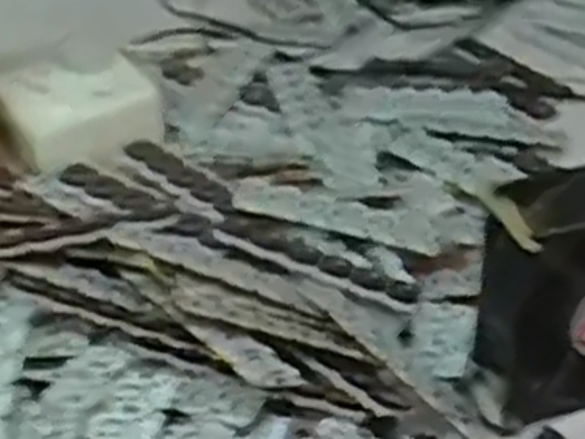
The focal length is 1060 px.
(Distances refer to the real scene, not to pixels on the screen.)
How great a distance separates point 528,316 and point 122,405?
176 mm

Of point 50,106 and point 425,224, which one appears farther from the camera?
point 50,106

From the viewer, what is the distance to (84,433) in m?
0.430

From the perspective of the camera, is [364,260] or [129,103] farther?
[129,103]

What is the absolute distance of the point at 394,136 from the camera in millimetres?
657

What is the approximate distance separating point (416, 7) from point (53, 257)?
38.9cm

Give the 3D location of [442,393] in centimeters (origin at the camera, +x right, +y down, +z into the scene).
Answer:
(7.0, 8.1, 49.1)

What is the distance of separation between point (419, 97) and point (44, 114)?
0.240 m

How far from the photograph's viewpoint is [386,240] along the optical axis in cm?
55.1

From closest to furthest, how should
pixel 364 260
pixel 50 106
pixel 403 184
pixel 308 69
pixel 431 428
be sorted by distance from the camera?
pixel 431 428 → pixel 364 260 → pixel 403 184 → pixel 50 106 → pixel 308 69

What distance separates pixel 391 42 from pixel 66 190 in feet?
1.006

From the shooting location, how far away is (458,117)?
68.0cm

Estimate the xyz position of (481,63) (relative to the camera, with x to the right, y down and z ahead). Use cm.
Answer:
(13.4, -11.1, 74.6)

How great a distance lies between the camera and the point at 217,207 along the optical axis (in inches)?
22.02

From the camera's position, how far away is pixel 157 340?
1.552 feet

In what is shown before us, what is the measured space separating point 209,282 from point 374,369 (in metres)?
0.087

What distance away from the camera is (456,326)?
512mm

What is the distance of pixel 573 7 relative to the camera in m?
0.777

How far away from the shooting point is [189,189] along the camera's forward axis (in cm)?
57.6

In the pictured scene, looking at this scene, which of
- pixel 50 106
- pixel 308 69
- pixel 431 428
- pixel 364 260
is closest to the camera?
pixel 431 428

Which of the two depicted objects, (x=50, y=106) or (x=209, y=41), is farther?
(x=209, y=41)

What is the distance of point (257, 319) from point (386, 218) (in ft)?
0.369

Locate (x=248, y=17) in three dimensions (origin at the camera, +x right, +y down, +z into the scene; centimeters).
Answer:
(-3.4, -15.7, 83.5)
